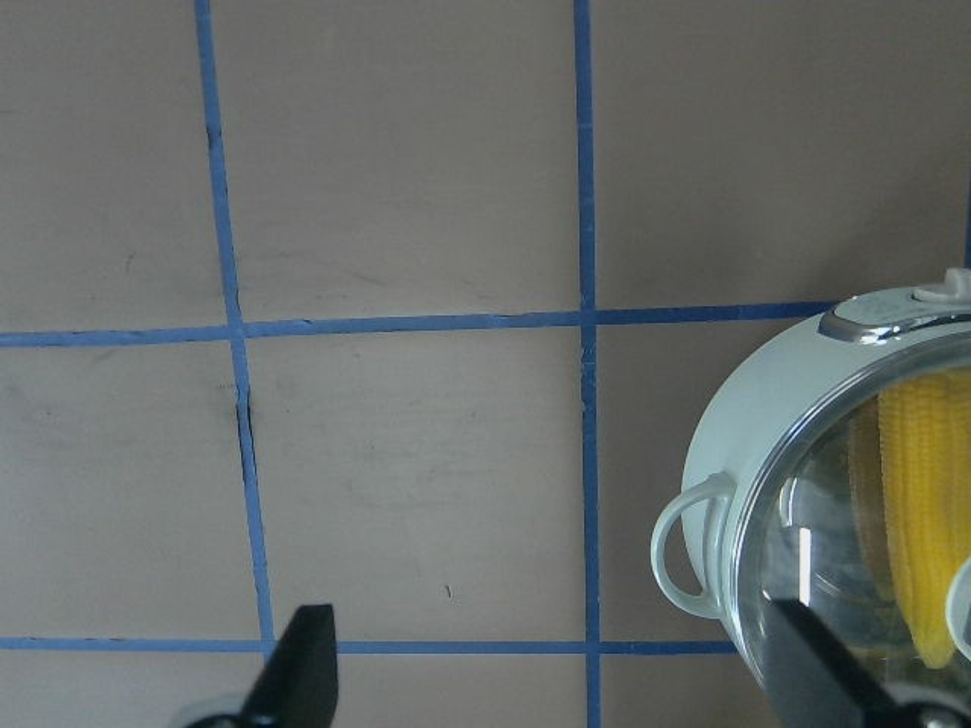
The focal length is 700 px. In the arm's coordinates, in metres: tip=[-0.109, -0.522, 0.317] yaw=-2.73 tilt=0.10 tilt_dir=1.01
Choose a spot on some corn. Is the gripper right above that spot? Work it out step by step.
Corn: at (926, 413)
Spot straight below the gripper: (548, 374)
Gap right in the picture ≈ 0.199 m
Gap up in the picture ≈ -0.004 m
Picture right, in the arm's axes = (cos(yaw), sin(yaw)) = (cos(-2.73), sin(-2.73)) = (-0.916, -0.400)
Picture up, in the arm's axes = (-sin(yaw), cos(yaw)) = (0.400, -0.916)
Move = gap right × picture right + gap up × picture up = 0.199 × (-0.916, -0.400) + (-0.004) × (0.400, -0.916) = (-0.184, -0.076) m
New position = tip + move = (-0.109, -0.522) + (-0.184, -0.076) = (-0.293, -0.598) m
Distance to move = √((-0.184)² + (-0.076)²) = 0.199 m
Lined up (within 0.02 m)? 0.199 ≥ 0.02, so no
